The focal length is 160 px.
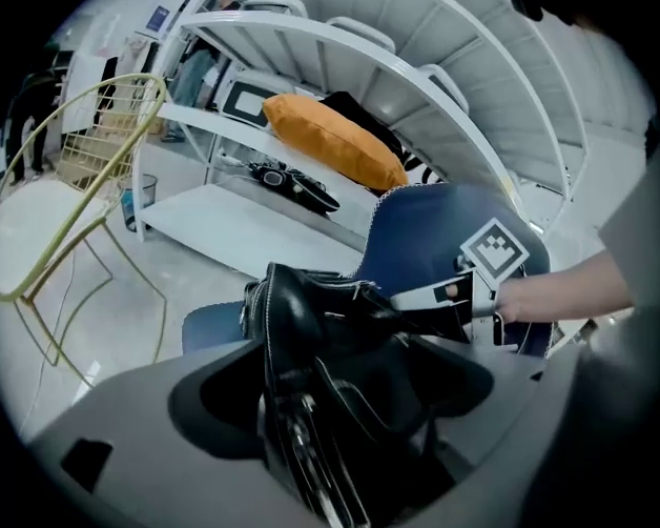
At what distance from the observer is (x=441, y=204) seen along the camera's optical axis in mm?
286

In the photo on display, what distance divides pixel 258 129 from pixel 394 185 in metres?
0.420

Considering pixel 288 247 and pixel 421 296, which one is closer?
pixel 421 296

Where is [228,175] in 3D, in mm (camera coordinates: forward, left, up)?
(988, 765, 668)

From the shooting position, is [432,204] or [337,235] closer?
[432,204]

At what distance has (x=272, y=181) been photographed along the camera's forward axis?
109.7 cm

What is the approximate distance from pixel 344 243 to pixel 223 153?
56.95 inches

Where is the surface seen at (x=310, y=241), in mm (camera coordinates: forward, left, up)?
(1084, 135, 157)

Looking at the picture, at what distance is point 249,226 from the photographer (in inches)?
34.19

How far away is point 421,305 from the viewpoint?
0.197 meters

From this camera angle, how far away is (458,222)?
27.2cm

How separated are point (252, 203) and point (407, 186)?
1098mm

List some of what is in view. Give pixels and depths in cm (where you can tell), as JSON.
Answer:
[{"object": "white shelf", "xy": [238, 222], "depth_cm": 84.3}, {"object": "bag", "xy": [309, 352]}, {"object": "orange cushion", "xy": [332, 141], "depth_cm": 30.9}]

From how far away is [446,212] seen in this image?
0.929 ft

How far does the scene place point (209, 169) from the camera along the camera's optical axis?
905 millimetres

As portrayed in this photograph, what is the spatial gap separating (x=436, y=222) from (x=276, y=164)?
1257 mm

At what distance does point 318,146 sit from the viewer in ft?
1.056

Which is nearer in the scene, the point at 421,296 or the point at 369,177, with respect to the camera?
the point at 421,296
